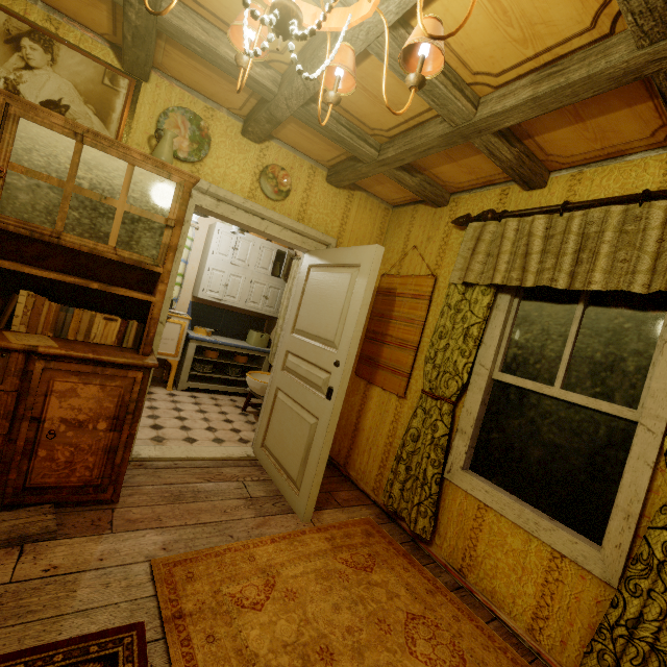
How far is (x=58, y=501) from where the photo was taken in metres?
1.99

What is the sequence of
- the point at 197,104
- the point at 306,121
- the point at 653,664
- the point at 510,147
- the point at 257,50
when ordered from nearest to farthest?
the point at 257,50, the point at 653,664, the point at 510,147, the point at 306,121, the point at 197,104

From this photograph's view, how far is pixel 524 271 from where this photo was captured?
218 centimetres

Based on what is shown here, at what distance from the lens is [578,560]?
1776 mm

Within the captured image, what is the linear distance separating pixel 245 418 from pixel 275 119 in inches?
133

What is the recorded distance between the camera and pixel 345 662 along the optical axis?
153 cm

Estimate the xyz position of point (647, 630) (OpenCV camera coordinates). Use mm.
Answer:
(1376, 1299, 1461)

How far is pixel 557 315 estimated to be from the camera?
87.2 inches

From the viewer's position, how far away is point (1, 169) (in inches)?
68.1

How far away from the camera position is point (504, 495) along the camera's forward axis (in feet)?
7.11

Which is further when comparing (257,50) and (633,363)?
(633,363)

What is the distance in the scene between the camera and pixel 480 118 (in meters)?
1.84

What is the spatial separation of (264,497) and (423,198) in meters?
2.93

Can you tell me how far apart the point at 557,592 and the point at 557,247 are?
1971 millimetres

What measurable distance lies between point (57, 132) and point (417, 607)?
133 inches

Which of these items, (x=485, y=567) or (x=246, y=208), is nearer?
(x=485, y=567)

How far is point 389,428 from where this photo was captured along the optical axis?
10.1 ft

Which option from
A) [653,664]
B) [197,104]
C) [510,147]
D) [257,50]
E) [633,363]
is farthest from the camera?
[197,104]

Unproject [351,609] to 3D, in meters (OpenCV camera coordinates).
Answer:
(0.10, 1.51, 1.82)

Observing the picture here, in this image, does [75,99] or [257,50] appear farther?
[75,99]

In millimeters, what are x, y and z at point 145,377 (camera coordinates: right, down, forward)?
(-1207, 284, 2141)

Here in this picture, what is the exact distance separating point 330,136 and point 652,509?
9.49ft

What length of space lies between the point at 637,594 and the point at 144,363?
2818 millimetres
